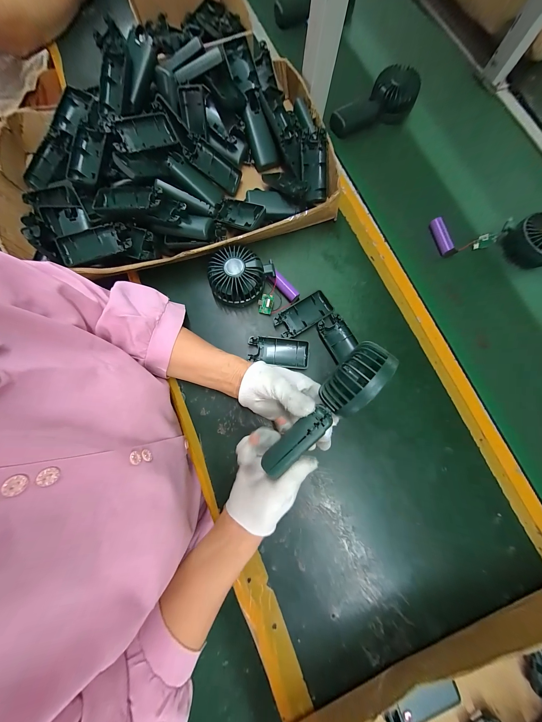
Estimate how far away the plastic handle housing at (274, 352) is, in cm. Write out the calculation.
Opposite edges: (248, 347), (308, 353)
Real size ≈ 9.4 cm
Size in pixels = √((308 − 248)² + (353 − 347)²) = 60 px
Focal length ≈ 230 px
Depth = focal length × real size ÷ size in pixels = 230 × 9.4 ÷ 60 = 36.0 cm
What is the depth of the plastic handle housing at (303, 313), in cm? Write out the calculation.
Opposite edges: (281, 334), (330, 303)
Real size ≈ 9.3 cm
Size in pixels = √((330 − 281)² + (334 − 303)²) = 58 px
Depth = focal length × real size ÷ size in pixels = 230 × 9.3 ÷ 58 = 36.9 cm
